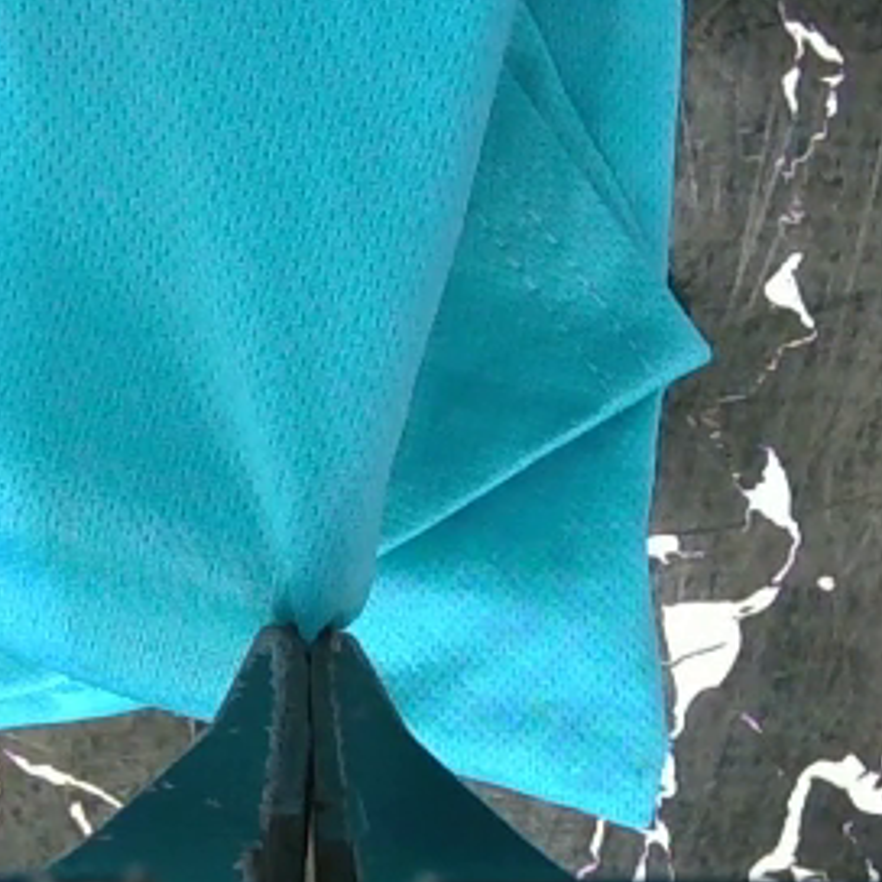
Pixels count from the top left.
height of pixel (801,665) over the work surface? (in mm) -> 0
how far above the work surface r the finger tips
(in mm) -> 69
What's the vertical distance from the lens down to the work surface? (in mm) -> 196
